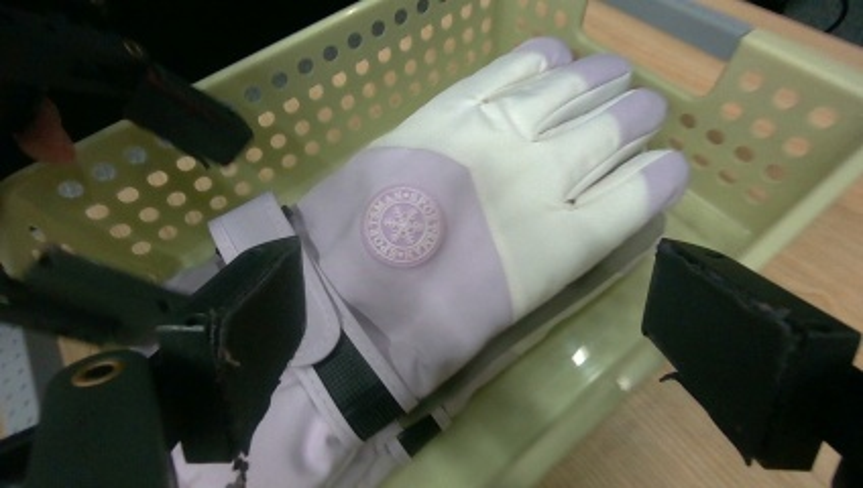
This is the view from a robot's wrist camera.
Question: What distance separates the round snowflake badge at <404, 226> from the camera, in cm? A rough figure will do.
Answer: The camera is 16 cm from the round snowflake badge at <404, 226>.

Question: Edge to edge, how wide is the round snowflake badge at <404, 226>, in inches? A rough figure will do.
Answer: Maybe 1 in.

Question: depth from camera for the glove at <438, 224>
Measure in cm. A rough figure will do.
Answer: Somewhere near 16 cm.

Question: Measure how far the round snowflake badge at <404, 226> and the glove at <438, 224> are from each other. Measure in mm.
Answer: 12 mm or so.

